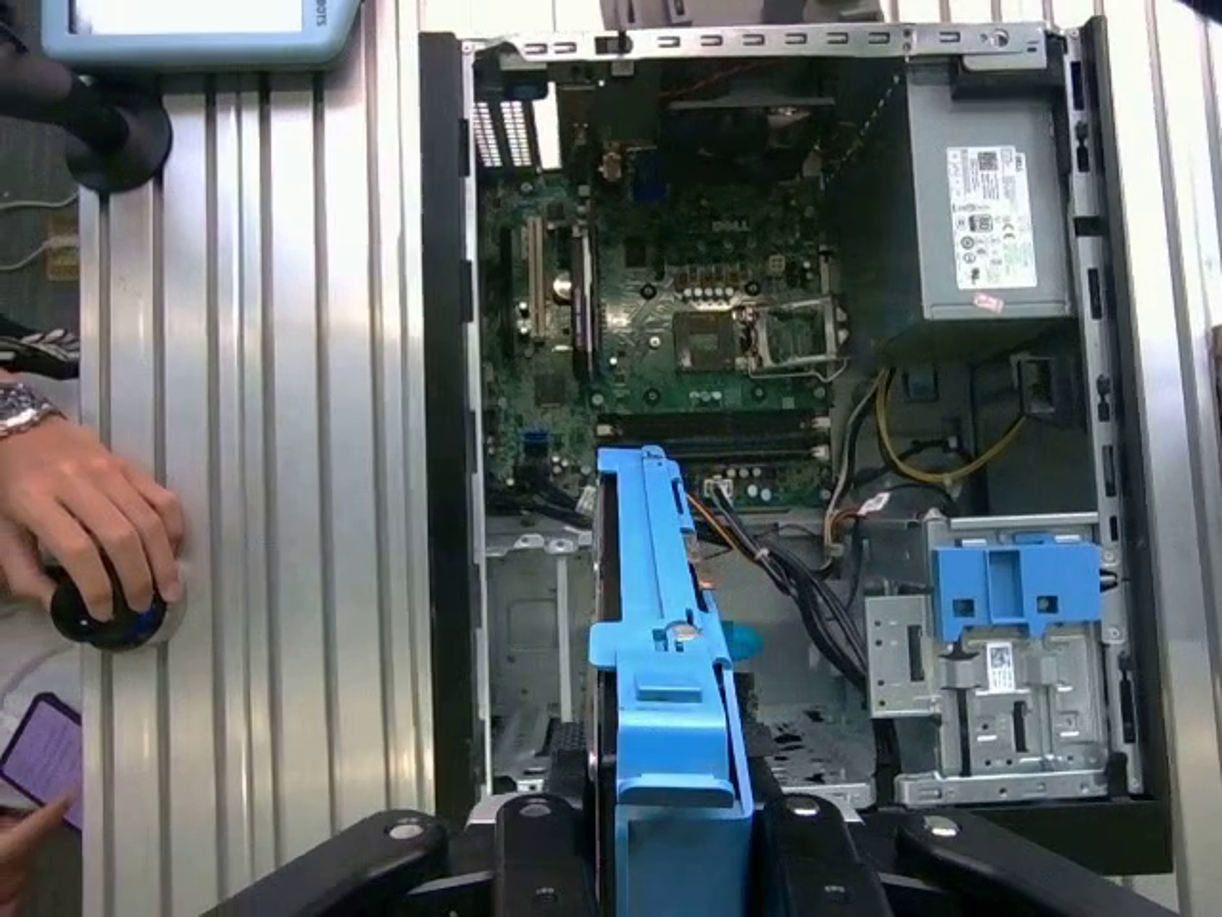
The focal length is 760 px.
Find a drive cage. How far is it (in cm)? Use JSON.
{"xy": [993, 669], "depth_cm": 37.7}
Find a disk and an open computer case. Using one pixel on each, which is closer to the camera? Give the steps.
Disk: pixel (659, 633), depth ≈ 14.8 cm
Open computer case: pixel (443, 575), depth ≈ 36.7 cm
Comparison: 14.8 < 36.7
Answer: disk
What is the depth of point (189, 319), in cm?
55.1
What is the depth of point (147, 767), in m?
0.529
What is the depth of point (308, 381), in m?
0.549
